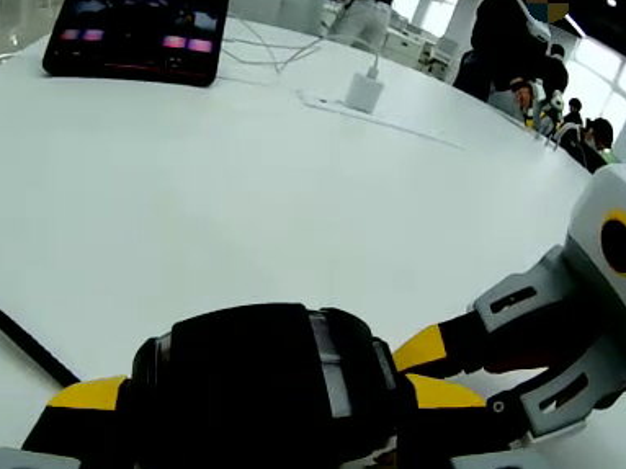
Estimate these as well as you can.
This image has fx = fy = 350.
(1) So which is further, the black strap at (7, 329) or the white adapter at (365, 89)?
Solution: the white adapter
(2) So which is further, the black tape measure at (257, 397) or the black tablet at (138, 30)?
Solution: the black tablet
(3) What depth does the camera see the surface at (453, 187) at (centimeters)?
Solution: 41.0 cm
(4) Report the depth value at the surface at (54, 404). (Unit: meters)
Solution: 0.070 m
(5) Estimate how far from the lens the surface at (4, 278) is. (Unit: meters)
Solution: 0.132 m
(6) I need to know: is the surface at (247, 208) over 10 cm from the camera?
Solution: yes
